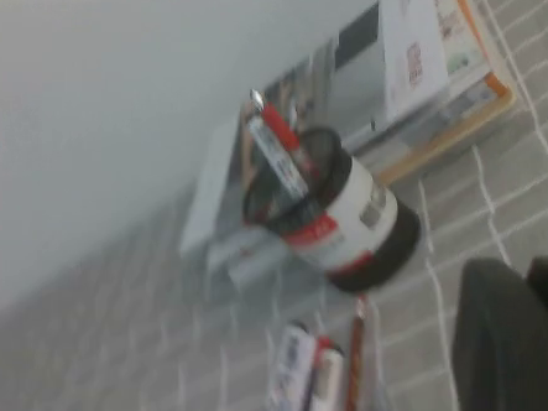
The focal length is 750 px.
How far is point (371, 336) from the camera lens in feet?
1.736

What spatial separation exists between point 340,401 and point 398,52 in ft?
0.989

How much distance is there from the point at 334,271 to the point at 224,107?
338 millimetres

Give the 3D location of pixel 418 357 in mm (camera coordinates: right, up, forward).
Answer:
(91, -96, 487)

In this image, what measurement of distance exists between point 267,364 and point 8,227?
1.665 ft

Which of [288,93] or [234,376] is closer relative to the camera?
[234,376]

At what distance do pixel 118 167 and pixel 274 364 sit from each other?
0.406 m

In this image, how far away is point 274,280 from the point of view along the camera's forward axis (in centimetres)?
64.3

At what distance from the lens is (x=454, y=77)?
571mm

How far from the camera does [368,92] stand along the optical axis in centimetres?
63.1

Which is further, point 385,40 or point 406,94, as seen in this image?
point 385,40

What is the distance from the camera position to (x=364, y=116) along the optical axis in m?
0.611

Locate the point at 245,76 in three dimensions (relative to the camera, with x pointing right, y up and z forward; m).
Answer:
(-0.031, 0.141, 0.809)

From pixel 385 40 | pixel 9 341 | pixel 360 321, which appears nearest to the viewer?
pixel 360 321

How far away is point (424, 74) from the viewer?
58.2cm

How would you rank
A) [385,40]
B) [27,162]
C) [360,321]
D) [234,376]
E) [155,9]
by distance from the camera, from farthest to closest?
1. [27,162]
2. [155,9]
3. [385,40]
4. [234,376]
5. [360,321]

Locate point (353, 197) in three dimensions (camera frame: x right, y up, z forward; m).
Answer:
(0.055, 0.006, 0.529)

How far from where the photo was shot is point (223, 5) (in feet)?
2.487

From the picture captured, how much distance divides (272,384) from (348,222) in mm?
126

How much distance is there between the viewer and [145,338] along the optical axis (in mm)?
744

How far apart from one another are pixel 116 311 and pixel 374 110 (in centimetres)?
39.2

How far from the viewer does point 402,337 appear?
50.9cm

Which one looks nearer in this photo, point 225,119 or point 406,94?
point 406,94
